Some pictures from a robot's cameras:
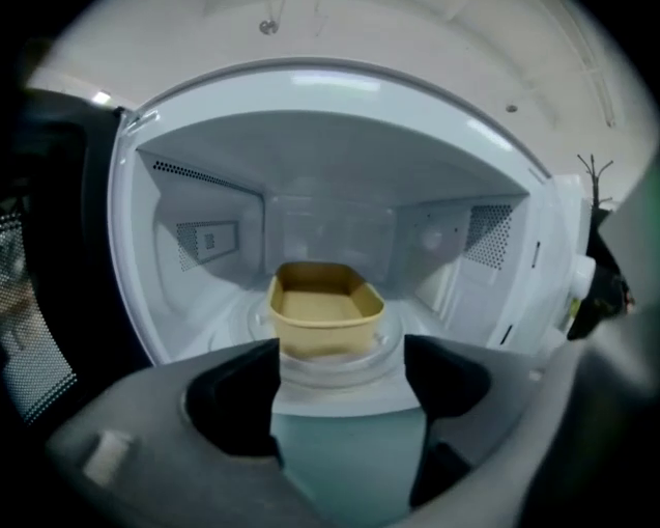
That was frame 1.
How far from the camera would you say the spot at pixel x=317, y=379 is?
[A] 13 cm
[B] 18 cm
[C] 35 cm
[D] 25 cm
[A]
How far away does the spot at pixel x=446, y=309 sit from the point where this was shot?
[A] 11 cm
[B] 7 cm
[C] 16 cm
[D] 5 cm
[C]
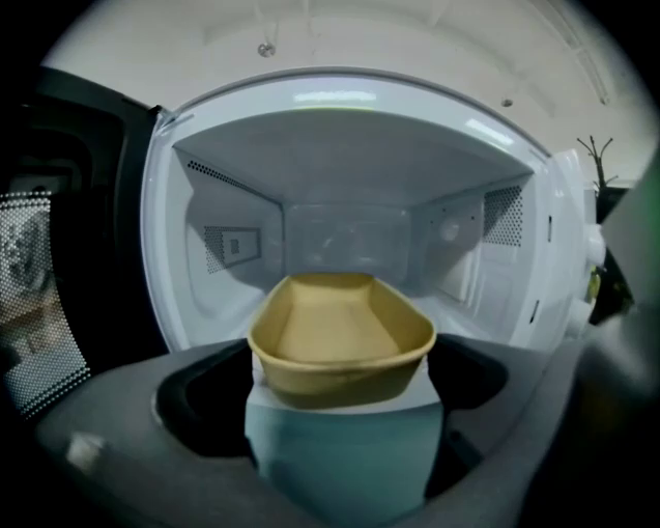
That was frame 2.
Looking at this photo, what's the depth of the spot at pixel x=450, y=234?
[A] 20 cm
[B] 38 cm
[A]
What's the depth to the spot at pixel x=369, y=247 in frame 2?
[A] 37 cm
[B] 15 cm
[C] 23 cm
[A]
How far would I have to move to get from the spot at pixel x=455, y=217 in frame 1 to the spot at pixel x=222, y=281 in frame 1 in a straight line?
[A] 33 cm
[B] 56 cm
[A]
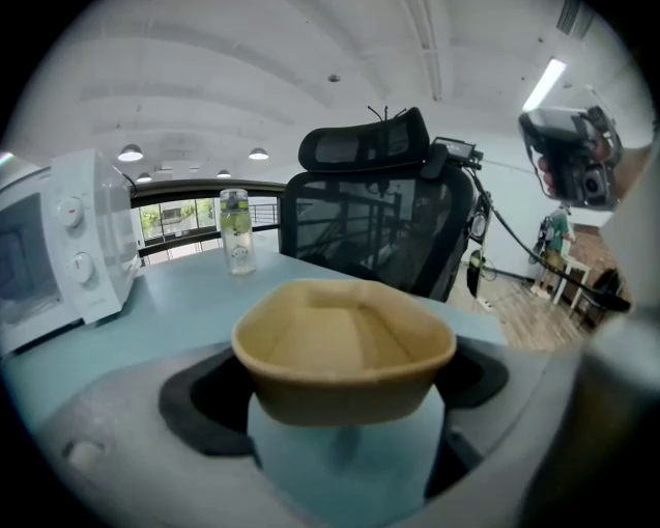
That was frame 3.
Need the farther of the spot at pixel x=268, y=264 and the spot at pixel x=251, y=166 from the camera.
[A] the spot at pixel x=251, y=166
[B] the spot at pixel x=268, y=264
[A]
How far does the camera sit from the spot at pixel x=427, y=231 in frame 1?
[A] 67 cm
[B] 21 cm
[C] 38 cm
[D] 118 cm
[B]
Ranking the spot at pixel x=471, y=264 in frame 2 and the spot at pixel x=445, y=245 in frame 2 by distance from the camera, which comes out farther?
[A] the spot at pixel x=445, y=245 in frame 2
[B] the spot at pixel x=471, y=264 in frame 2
[A]
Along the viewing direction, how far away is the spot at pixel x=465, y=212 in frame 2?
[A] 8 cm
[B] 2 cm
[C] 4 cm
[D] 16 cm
[D]
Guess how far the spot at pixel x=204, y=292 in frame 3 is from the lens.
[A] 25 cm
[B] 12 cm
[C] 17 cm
[A]
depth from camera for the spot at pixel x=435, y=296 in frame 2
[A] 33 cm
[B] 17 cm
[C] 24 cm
[C]
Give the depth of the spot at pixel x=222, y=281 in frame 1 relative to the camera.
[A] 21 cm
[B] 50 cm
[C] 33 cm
[A]
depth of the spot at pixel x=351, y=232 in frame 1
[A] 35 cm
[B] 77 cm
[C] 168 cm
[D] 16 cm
[A]
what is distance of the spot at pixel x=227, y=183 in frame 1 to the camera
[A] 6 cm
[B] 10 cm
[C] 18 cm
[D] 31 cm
[C]
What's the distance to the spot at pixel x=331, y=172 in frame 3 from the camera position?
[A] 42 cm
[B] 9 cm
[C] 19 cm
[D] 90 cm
[A]
